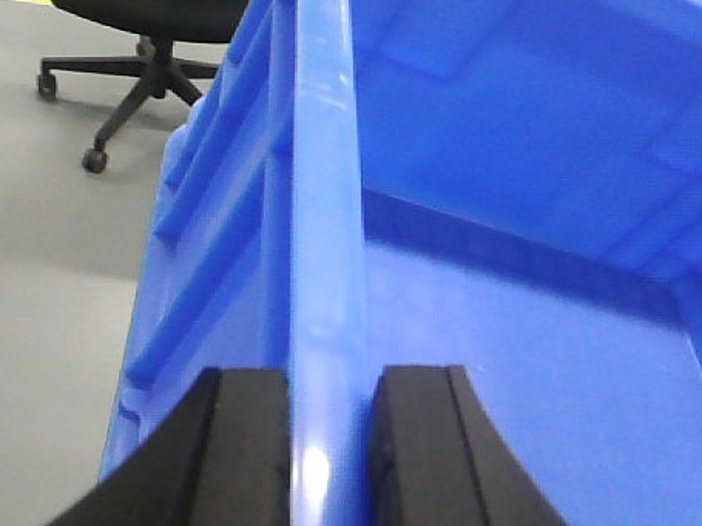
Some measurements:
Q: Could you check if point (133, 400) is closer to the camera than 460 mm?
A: yes
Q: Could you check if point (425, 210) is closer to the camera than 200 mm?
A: no
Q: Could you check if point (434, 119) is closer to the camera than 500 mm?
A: yes
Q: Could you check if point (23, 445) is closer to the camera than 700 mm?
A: no
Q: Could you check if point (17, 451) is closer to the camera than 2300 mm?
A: yes
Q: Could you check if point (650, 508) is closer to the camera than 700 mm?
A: yes
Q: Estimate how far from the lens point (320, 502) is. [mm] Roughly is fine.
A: 105 mm
